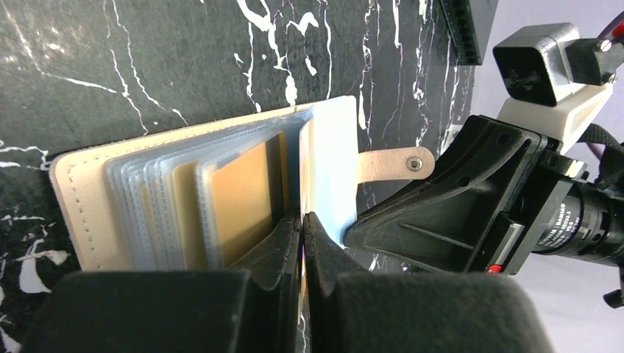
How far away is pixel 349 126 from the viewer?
0.191 m

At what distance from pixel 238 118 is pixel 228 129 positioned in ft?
0.033

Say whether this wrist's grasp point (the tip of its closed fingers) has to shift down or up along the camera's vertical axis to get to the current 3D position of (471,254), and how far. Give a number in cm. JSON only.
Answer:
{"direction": "down", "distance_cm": 2.9}

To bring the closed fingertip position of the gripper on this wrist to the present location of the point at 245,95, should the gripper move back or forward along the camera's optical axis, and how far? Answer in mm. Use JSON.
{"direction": "back", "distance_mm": 18}

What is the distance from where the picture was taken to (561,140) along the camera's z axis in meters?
0.180

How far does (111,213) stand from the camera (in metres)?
0.088

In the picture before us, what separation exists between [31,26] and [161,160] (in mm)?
43

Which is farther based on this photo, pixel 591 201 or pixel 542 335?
pixel 591 201

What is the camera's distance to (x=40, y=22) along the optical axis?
3.01 inches

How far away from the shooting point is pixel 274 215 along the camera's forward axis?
0.132 metres

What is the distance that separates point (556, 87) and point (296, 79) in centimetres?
15.0

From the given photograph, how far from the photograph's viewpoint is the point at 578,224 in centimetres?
19.8

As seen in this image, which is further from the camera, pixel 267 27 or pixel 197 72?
pixel 267 27

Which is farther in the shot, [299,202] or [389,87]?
[389,87]

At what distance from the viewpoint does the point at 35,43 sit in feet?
0.251

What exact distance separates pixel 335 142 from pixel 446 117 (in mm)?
266

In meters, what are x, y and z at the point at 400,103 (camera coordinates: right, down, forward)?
(0.079, -0.064, 0.265)

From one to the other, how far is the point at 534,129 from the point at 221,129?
0.188 metres

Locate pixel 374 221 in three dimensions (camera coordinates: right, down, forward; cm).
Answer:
(4.3, 2.6, 20.1)

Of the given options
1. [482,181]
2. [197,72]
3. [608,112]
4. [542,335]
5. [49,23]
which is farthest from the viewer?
[608,112]

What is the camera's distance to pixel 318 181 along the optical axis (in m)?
0.167

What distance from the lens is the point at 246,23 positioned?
12.5 cm

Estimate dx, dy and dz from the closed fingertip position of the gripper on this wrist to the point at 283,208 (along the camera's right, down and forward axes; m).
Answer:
(-0.008, -0.005, -0.010)

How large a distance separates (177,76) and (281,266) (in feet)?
0.238

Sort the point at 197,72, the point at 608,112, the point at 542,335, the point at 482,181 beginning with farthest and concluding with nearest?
1. the point at 608,112
2. the point at 482,181
3. the point at 197,72
4. the point at 542,335

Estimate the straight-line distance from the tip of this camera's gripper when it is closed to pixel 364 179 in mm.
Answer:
73

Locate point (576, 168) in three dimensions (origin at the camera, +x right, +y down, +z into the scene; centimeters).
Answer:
(14.8, -0.6, 17.2)
